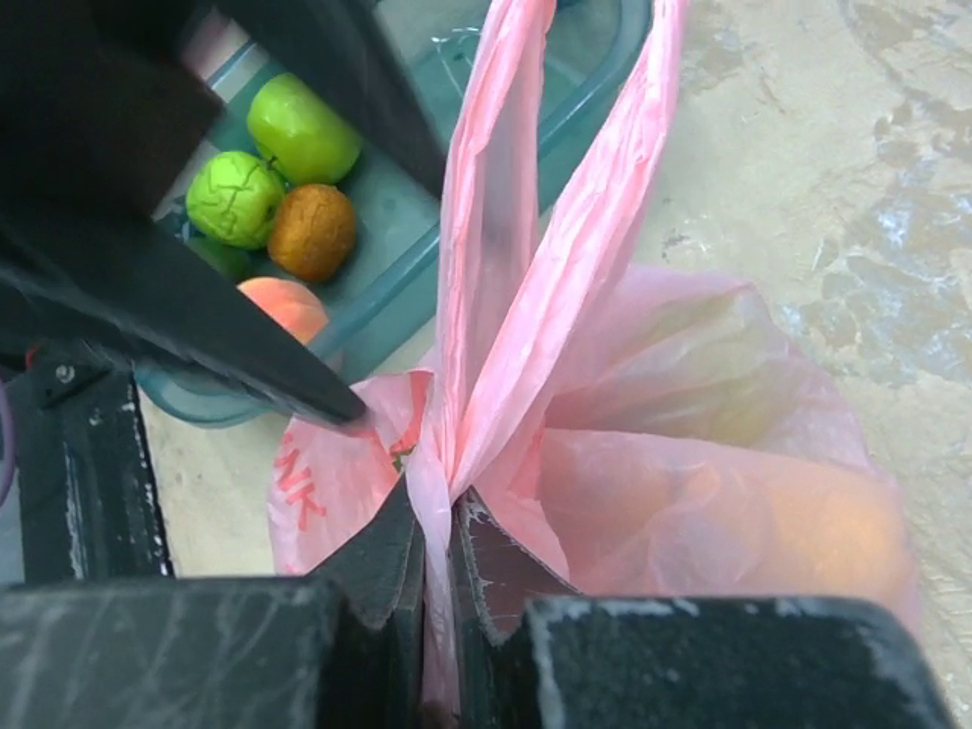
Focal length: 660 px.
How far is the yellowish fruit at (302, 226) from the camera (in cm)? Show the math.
True size ≈ 5.5 cm
Edge pixels: (276, 213), (351, 250)
Size in pixels = sqrt((351 - 276)^2 + (250 - 213)^2) = 84 px
Depth = focal length * true size / size in pixels = 660 * 5.5 / 84 = 43.2 cm
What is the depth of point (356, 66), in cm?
11.8
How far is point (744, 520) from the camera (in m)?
0.246
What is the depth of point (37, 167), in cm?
13.7
